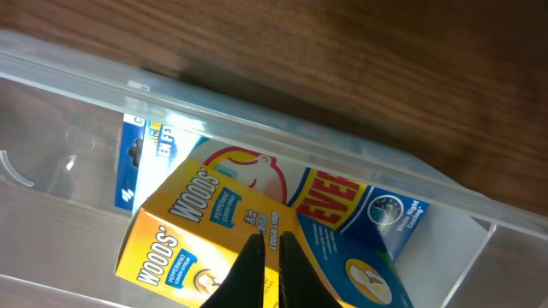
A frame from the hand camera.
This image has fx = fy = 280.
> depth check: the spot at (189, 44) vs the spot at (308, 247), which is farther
The spot at (189, 44)
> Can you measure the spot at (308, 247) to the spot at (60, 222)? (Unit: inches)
About 7.9 in
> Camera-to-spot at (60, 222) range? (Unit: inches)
About 8.6 in
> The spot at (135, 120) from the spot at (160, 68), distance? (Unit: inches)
About 1.4 in
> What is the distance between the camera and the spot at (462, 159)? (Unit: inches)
About 7.5 in
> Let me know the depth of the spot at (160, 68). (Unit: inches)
About 7.0 in
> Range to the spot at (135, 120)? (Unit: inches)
About 7.0 in
